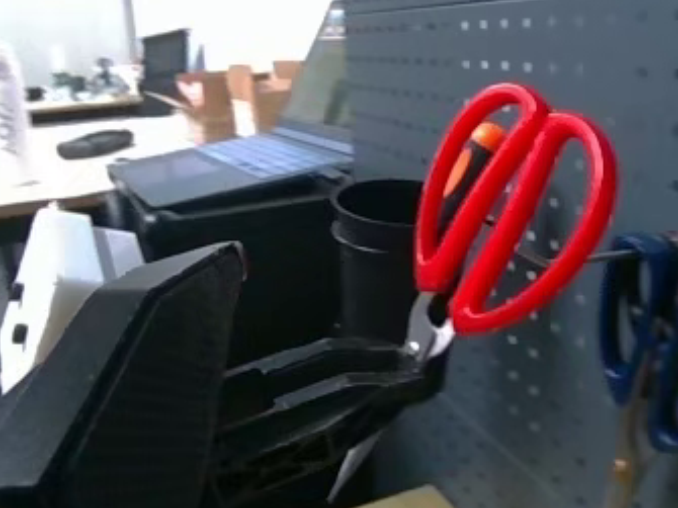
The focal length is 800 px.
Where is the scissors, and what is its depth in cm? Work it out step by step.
Location: (446, 268)
Edges: (438, 355), (559, 112)
Size in pixels = √((559 - 438)² + (355 - 112)²) = 271 px
Real size ≈ 9.2 cm
Depth = focal length · real size / size in pixels = 800 · 9.2 / 271 = 27.2 cm
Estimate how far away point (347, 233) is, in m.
0.426
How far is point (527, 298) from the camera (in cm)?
26.9
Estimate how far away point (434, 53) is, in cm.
52.2
